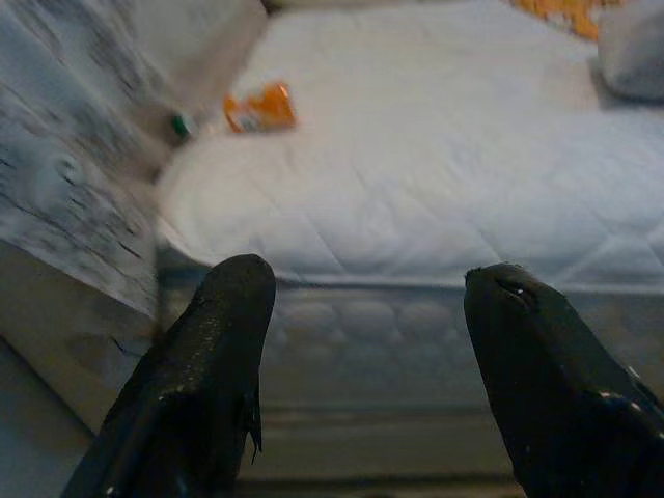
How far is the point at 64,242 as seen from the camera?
1.039ft

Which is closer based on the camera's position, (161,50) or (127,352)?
(127,352)

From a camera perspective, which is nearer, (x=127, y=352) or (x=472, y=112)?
(x=127, y=352)

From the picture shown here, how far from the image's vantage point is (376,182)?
47.3 cm

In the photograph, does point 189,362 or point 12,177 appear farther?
point 12,177

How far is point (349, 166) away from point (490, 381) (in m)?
0.429

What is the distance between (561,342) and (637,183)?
48.9 cm

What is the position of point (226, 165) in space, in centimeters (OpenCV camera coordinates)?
(-13.1, -10.4, 51.3)

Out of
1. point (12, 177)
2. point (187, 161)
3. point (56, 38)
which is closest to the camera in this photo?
point (12, 177)

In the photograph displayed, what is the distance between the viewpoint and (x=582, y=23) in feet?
2.868

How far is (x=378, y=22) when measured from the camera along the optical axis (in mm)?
970

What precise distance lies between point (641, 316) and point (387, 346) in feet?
0.884

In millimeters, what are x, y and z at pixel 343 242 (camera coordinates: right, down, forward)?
(11, -9, 432)

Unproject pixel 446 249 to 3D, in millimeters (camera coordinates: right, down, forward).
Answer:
(115, -1, 425)

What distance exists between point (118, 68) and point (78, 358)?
311 mm

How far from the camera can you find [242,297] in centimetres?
7.9

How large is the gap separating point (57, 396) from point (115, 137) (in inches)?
13.72

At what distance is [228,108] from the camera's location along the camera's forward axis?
54.8cm

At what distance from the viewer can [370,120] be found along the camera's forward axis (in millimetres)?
580

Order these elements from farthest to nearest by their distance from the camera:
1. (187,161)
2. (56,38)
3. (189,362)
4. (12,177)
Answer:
(187,161), (56,38), (12,177), (189,362)

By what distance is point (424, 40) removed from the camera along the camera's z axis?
2.839 ft

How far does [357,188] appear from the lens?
0.468 meters

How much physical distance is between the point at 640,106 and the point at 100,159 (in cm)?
67.5
